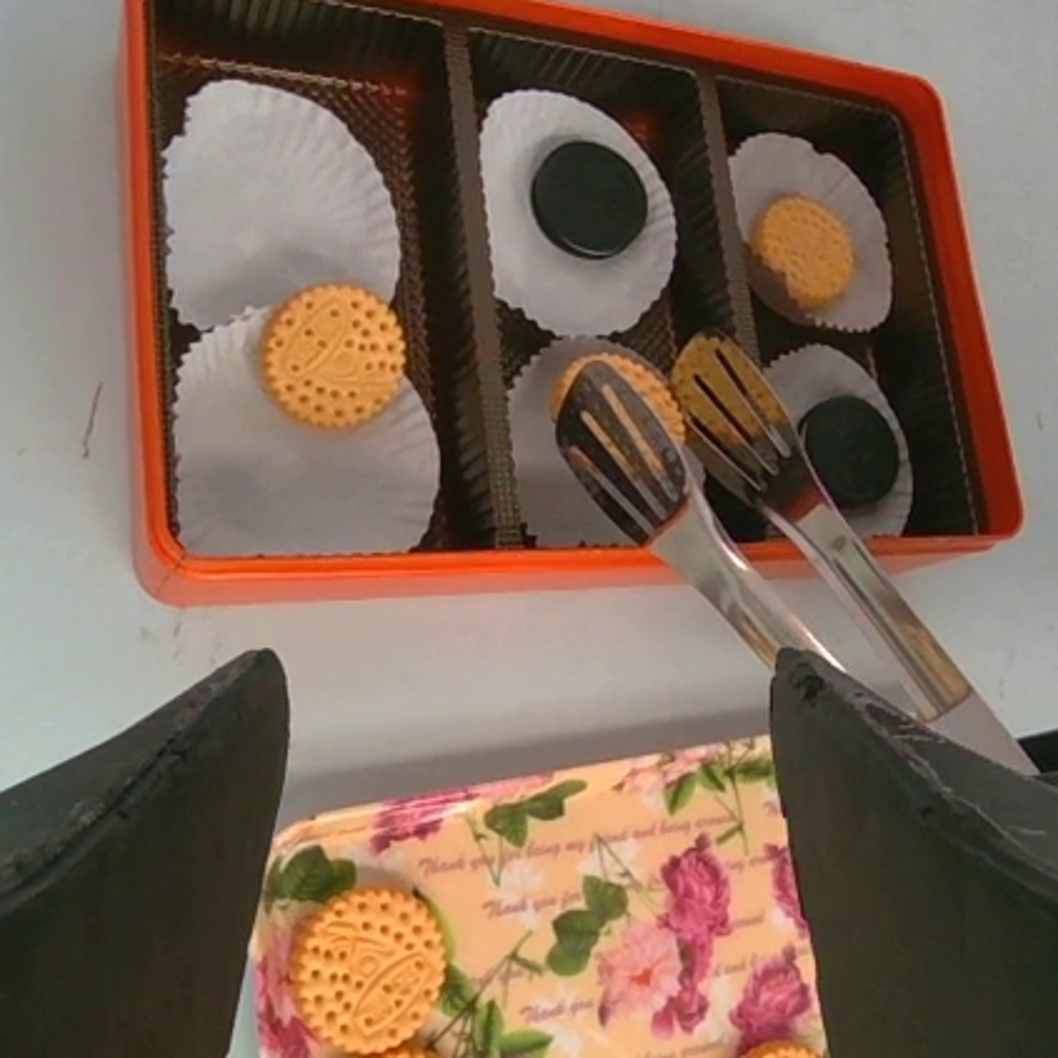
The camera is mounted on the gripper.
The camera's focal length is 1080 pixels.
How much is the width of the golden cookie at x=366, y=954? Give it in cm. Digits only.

4.6

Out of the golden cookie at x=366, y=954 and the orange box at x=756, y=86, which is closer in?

golden cookie

